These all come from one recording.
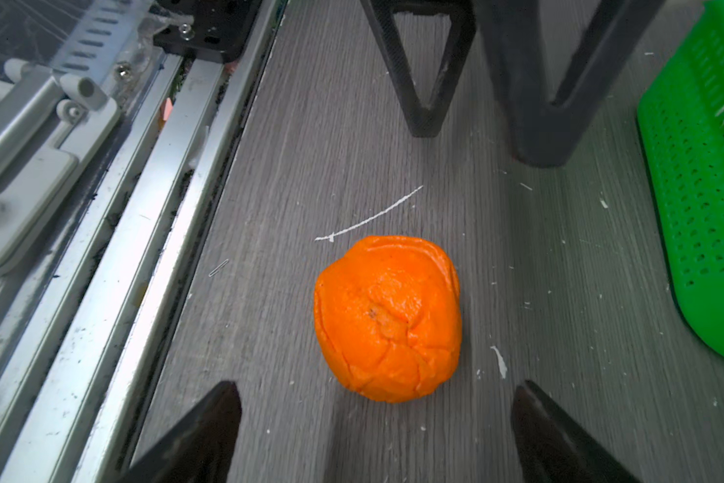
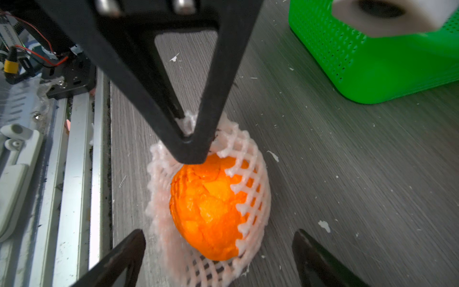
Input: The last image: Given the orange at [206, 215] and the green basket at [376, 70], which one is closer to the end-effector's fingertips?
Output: the orange
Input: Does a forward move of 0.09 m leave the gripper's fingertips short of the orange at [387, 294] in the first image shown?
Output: no
